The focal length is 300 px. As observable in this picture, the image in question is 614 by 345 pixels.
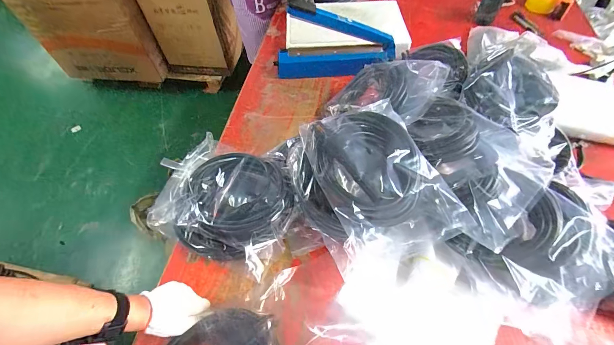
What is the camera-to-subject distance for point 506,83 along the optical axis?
77.6 centimetres

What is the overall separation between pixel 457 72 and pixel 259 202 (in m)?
0.67

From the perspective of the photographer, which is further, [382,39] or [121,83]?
[121,83]

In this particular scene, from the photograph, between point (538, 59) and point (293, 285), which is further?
point (538, 59)

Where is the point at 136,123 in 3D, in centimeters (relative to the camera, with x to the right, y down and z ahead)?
(-112.9, -32.6, 197.7)

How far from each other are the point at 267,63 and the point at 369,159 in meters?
0.61

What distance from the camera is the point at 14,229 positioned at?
1.54 metres

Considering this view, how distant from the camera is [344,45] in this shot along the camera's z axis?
1.02 metres

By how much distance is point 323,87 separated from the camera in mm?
1017

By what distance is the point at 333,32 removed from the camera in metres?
0.96

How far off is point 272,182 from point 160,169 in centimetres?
135.5

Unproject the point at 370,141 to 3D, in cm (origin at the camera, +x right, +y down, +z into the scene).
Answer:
(14.1, -6.8, 66.7)

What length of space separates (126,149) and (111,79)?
0.48m

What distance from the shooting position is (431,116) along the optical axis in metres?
0.76

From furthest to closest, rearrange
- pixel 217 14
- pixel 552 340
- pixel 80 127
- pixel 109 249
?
pixel 80 127
pixel 217 14
pixel 109 249
pixel 552 340

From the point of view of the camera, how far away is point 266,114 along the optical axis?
93.8 cm

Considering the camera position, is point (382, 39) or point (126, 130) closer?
point (382, 39)

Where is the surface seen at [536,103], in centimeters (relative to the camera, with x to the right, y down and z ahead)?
(59.1, -17.8, 76.8)

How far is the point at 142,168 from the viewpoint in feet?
5.99

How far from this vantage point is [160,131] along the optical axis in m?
1.93

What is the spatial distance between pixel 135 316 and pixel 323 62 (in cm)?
86.0

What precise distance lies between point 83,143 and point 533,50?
92.14 inches

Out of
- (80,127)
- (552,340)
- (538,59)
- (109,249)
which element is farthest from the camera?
(80,127)
